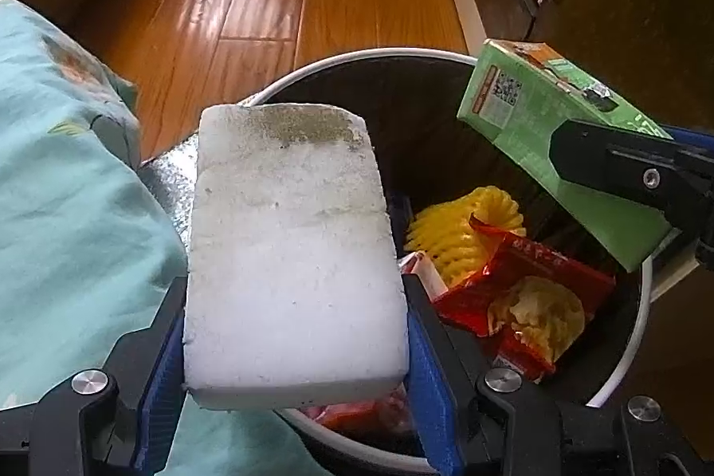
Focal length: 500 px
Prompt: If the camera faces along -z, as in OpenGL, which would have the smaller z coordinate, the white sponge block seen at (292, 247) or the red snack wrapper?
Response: The red snack wrapper

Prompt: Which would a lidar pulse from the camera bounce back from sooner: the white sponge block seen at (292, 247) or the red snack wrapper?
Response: The white sponge block

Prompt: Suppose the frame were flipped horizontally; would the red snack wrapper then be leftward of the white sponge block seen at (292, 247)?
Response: Yes

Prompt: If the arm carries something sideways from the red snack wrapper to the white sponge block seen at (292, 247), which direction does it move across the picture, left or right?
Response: Left

